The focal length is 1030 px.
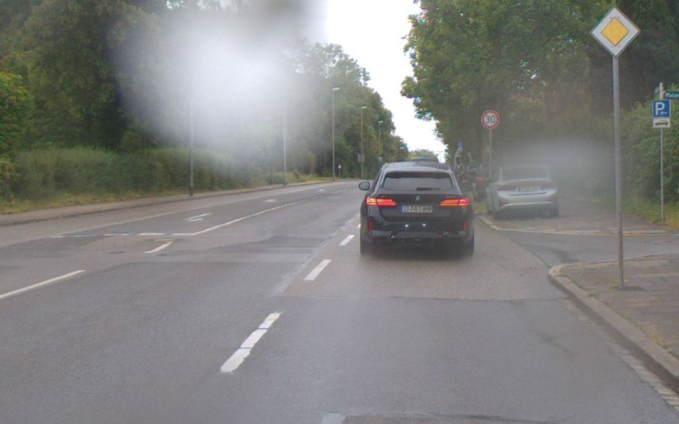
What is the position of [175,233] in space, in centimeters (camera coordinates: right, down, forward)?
(-323, 39, 2062)

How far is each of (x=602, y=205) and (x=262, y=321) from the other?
73.4 feet

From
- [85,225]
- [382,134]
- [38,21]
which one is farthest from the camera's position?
[38,21]

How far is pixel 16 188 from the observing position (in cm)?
3686

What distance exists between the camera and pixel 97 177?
146 ft

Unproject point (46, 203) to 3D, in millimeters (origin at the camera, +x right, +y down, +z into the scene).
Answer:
(-10508, -336, 38019)

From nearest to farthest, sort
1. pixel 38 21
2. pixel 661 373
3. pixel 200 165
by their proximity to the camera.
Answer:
pixel 661 373 → pixel 38 21 → pixel 200 165

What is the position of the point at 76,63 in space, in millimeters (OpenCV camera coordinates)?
(-11811, -6393, 47061)

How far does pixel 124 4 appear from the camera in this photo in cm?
4602

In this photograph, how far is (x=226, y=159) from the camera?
69.2 metres

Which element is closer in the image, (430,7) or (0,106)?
(430,7)

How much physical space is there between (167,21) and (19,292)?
1694 inches

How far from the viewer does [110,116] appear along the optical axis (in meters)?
52.3

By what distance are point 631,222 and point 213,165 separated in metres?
43.7

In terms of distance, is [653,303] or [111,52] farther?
[111,52]

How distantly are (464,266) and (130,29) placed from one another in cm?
3356

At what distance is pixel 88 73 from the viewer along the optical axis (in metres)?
46.6

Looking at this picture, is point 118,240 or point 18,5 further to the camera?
point 18,5

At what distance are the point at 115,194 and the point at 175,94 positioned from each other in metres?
6.45

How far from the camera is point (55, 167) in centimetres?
4064

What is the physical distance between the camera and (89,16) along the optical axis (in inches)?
1882

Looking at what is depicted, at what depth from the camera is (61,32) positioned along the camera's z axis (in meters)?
50.1

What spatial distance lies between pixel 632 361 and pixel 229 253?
30.7ft
